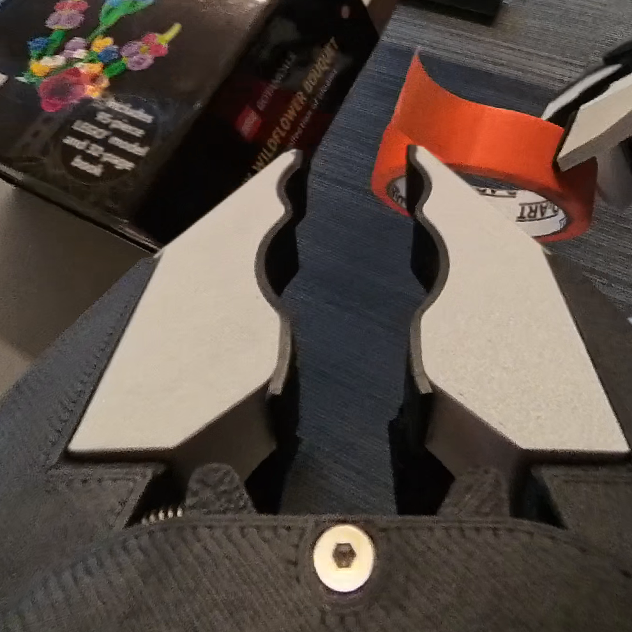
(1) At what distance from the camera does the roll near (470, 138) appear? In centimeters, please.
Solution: 17.7
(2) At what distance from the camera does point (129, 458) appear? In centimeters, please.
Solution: 7.1
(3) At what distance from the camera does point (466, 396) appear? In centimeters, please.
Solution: 7.2
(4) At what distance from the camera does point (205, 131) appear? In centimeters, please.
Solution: 16.5
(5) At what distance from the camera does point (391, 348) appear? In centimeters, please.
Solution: 94.2
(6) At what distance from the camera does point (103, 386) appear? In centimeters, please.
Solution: 7.8
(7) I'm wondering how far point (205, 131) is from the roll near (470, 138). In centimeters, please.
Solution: 9.5
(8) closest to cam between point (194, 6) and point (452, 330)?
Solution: point (452, 330)
